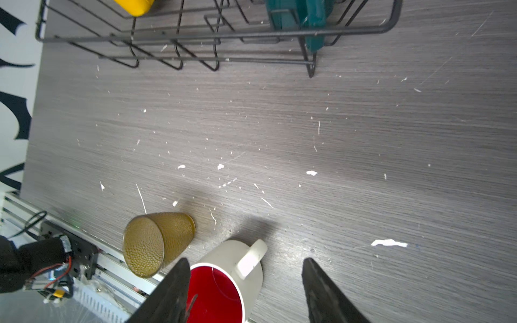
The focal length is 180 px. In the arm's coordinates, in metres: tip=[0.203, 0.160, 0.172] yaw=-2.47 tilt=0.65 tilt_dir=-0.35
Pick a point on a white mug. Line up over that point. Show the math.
White mug: at (234, 258)
Going straight down, the gripper lands at: (294, 213)
Gap right in the image ≈ -0.062 m
Gap up in the image ≈ -0.045 m
Image right, in the arm's axes = (cos(yaw), sin(yaw)) = (cos(-2.47), sin(-2.47)) = (-0.783, -0.622)
Image up, in the arm's axes = (-sin(yaw), cos(yaw)) = (0.622, -0.783)
Move = gap right · image right + gap up · image up = -0.062 · (-0.783, -0.622) + (-0.045) · (0.622, -0.783) = (0.021, 0.074) m
Target = tip + move = (0.203, 0.160) + (0.021, 0.074) = (0.224, 0.234) m
Length of the move = √(0.021² + 0.074²) = 0.077 m
Lined up before moving (within 0.02 m)? 0.077 ≥ 0.02, so no
